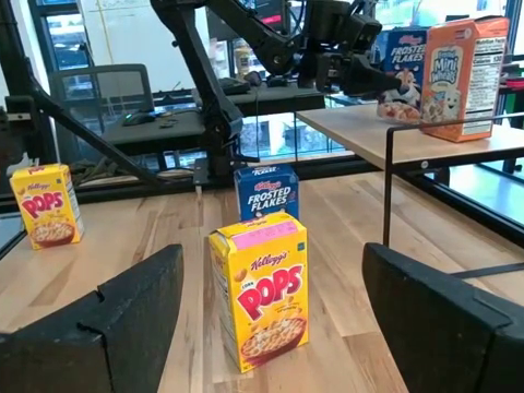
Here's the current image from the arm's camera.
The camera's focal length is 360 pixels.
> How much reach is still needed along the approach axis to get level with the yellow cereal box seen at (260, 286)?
146 millimeters
